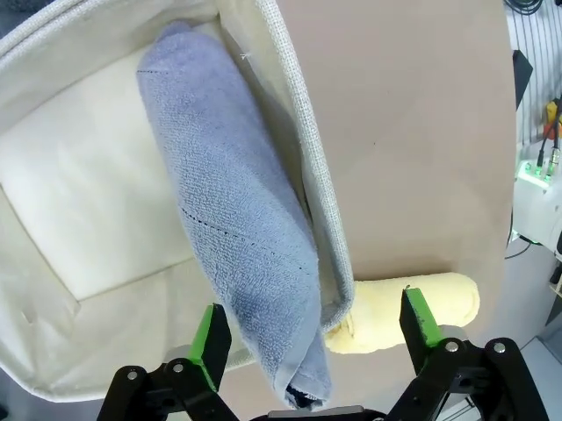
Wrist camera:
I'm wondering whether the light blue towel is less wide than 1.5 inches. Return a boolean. false
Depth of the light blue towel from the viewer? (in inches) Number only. 6.4
